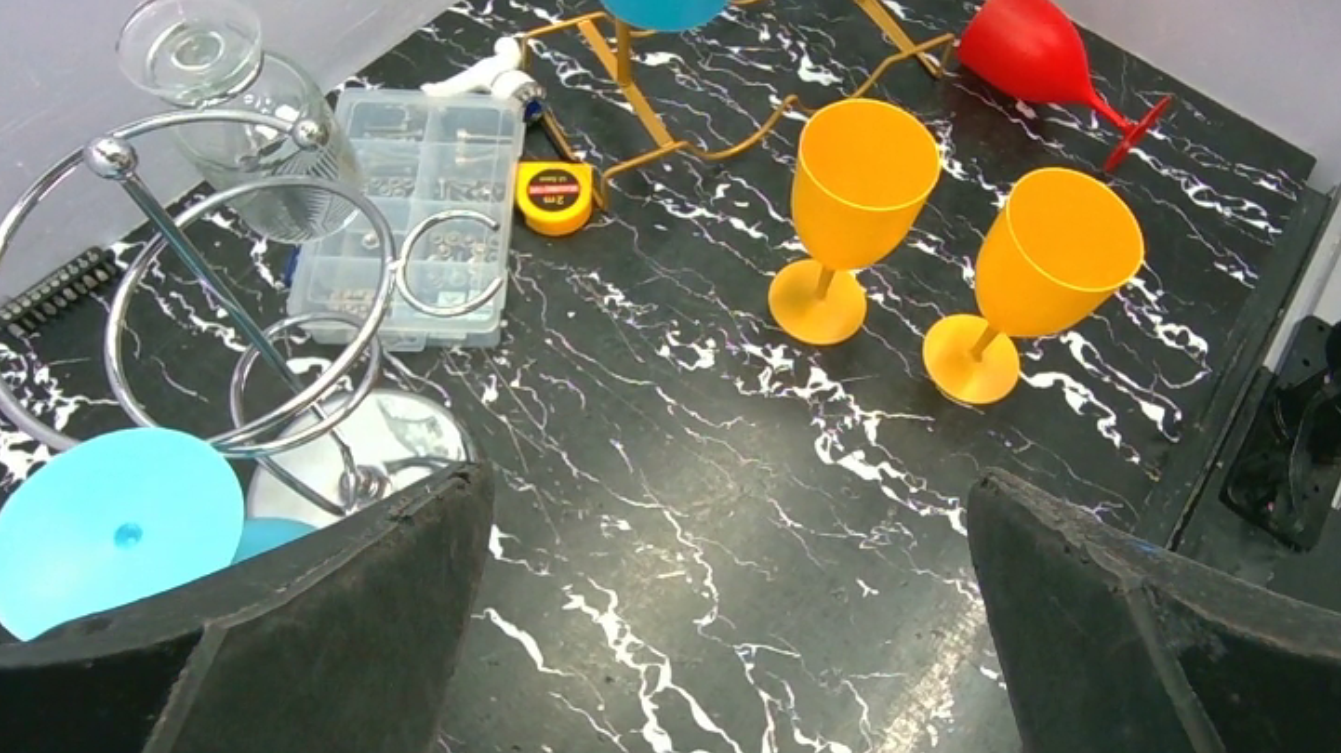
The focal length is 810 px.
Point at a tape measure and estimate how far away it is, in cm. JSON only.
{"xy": [553, 183], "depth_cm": 61.0}
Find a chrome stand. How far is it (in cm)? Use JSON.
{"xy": [372, 463], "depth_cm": 50.6}
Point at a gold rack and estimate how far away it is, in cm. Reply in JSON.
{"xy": [930, 52], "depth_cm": 74.5}
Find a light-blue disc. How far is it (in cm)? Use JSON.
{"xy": [119, 523], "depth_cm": 26.3}
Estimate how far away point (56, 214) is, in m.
0.527
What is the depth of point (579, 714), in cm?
47.4
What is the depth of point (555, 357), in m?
0.571
